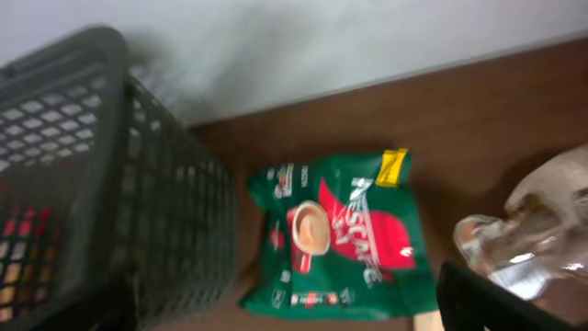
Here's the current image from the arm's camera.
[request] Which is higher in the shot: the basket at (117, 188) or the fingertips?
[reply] the basket at (117, 188)
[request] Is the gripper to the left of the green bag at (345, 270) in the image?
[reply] yes
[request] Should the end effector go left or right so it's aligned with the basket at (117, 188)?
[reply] left
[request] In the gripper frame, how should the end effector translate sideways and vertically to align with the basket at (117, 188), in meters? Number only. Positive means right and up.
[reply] (-0.134, -0.040)
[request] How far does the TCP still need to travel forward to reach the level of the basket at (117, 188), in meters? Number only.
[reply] 0.126
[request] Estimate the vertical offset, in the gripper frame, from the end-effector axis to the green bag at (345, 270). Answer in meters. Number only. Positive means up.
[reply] -0.169
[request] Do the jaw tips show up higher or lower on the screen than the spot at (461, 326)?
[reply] higher
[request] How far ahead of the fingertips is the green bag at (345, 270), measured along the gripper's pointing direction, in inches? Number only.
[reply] 6.9
